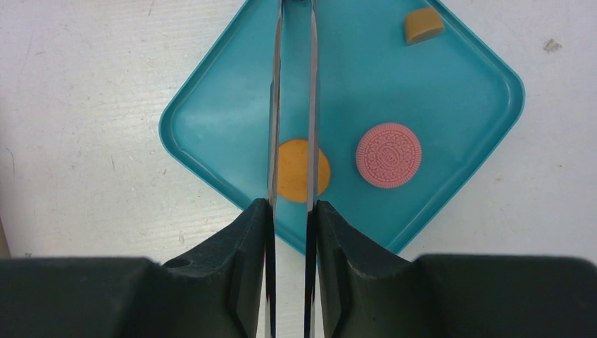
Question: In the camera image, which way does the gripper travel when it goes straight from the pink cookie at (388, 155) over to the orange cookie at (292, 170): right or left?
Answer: left

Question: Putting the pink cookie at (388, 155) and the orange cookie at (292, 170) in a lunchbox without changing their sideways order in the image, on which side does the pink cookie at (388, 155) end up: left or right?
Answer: right

